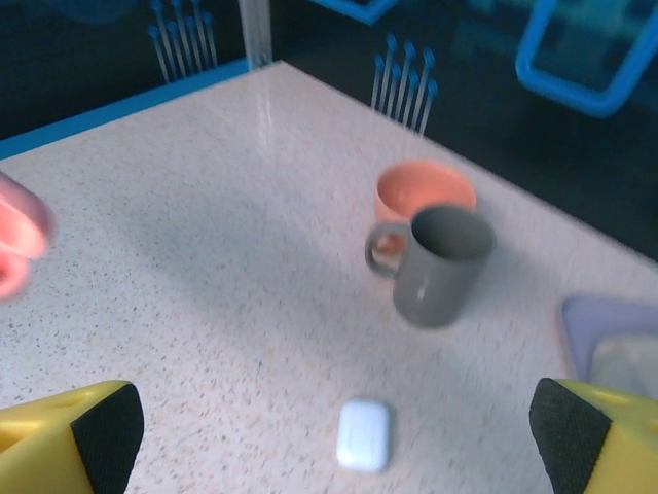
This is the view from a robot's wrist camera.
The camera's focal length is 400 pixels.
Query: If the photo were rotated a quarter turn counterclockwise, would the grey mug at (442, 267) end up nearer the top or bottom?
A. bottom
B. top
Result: B
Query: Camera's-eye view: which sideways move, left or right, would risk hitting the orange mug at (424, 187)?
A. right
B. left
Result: A
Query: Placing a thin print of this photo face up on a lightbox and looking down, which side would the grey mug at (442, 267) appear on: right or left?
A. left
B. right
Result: B
